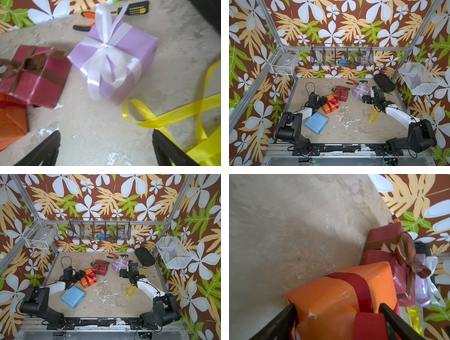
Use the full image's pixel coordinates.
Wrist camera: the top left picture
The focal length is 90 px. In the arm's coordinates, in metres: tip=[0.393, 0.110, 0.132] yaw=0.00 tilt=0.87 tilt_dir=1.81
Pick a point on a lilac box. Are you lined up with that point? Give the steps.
Lilac box: pixel (136, 42)
Spot straight below the gripper: (121, 128)
Error right in the picture ≈ 0.043 m
Error up in the picture ≈ 0.134 m
Picture right, in the arm's axes = (cos(yaw), sin(yaw)) = (cos(0.00), sin(0.00)) = (1.000, 0.000)
Picture up, in the arm's axes = (-sin(yaw), cos(yaw)) = (0.000, 1.000)
Move = error right × picture right + error up × picture up = 0.043 × (1.000, 0.000) + 0.134 × (0.000, 1.000) = (0.043, 0.134) m
New position = tip + move = (0.393, 0.110) + (0.043, 0.134) = (0.436, 0.244) m
Distance to move = √(0.043² + 0.134²) = 0.141 m
Lined up (within 0.02 m)? 0.141 ≥ 0.02, so no
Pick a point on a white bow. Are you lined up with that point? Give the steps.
White bow: pixel (106, 47)
Spot straight below the gripper: (121, 128)
Error right in the picture ≈ -0.010 m
Error up in the picture ≈ 0.132 m
Picture right, in the arm's axes = (cos(yaw), sin(yaw)) = (cos(0.00), sin(0.00)) = (1.000, 0.000)
Picture up, in the arm's axes = (-sin(yaw), cos(yaw)) = (0.000, 1.000)
Move = error right × picture right + error up × picture up = -0.010 × (1.000, 0.000) + 0.132 × (0.000, 1.000) = (-0.010, 0.132) m
New position = tip + move = (0.393, 0.110) + (-0.010, 0.132) = (0.383, 0.242) m
Distance to move = √((-0.010)² + 0.132²) = 0.132 m
Lined up (within 0.02 m)? 0.132 ≥ 0.02, so no
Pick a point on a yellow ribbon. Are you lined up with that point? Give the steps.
Yellow ribbon: pixel (175, 113)
Spot straight below the gripper: (121, 128)
Error right in the picture ≈ 0.107 m
Error up in the picture ≈ 0.028 m
Picture right, in the arm's axes = (cos(yaw), sin(yaw)) = (cos(0.00), sin(0.00)) = (1.000, 0.000)
Picture up, in the arm's axes = (-sin(yaw), cos(yaw)) = (0.000, 1.000)
Move = error right × picture right + error up × picture up = 0.107 × (1.000, 0.000) + 0.028 × (0.000, 1.000) = (0.107, 0.028) m
New position = tip + move = (0.393, 0.110) + (0.107, 0.028) = (0.500, 0.138) m
Distance to move = √(0.107² + 0.028²) = 0.111 m
Lined up (within 0.02 m)? 0.111 ≥ 0.02, so no
